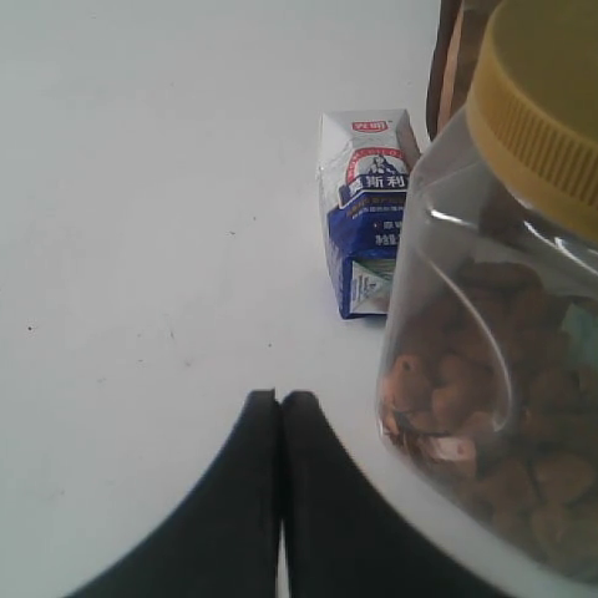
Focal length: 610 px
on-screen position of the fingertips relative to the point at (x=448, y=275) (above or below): below
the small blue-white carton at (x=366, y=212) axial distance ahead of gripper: 14.4 centimeters
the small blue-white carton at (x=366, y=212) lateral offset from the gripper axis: 3.7 centimeters right
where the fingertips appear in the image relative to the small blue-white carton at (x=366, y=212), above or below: below
